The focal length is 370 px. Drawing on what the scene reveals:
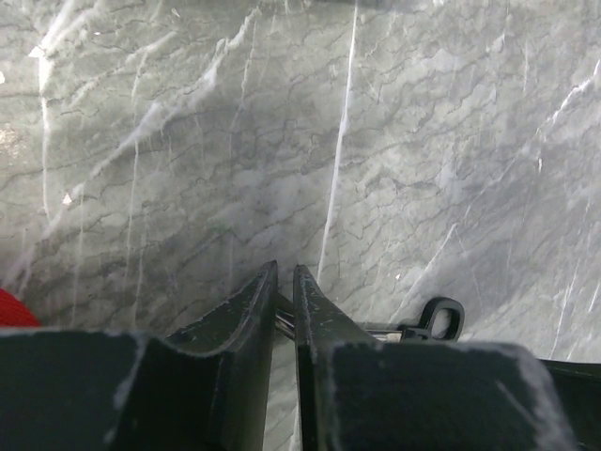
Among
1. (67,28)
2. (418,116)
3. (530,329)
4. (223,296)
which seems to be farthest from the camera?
(530,329)

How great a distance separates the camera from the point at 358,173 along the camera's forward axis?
16.7cm

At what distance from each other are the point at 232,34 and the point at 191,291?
95 millimetres

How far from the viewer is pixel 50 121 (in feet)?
0.359

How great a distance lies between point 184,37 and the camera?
12.3 centimetres

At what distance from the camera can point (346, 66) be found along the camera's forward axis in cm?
15.4

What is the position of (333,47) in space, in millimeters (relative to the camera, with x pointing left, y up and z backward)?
(-14, 74, -150)

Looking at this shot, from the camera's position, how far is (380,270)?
0.183 m

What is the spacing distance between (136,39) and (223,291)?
0.305ft

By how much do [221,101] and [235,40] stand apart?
0.022m

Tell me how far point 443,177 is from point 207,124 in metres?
0.126

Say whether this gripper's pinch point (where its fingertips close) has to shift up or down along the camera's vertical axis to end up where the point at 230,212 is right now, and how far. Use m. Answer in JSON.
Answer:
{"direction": "up", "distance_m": 0.023}

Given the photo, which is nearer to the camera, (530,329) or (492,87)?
(492,87)

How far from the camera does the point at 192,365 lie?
4.2 cm

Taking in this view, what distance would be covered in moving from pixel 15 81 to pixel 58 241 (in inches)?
1.90

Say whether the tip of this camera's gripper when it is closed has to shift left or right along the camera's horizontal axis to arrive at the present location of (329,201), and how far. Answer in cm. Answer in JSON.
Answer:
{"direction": "right", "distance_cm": 1.9}

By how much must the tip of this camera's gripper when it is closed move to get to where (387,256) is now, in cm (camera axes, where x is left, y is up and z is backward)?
(-5.0, 0.4, -3.4)

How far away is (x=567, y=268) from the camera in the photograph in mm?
273

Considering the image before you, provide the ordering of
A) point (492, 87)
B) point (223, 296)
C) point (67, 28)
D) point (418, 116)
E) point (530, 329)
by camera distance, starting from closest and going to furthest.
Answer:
point (67, 28), point (223, 296), point (418, 116), point (492, 87), point (530, 329)

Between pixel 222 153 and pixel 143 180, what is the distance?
0.096ft

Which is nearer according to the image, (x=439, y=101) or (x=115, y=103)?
(x=115, y=103)

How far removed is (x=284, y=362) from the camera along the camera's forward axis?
16.5cm

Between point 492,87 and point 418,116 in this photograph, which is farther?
point 492,87

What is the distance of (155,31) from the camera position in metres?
0.119

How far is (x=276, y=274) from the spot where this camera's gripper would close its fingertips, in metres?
0.004

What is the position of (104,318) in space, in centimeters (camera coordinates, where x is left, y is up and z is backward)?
(6.7, -3.1, -12.6)

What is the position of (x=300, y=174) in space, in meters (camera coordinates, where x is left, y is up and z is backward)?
(0.000, 0.022, -0.153)
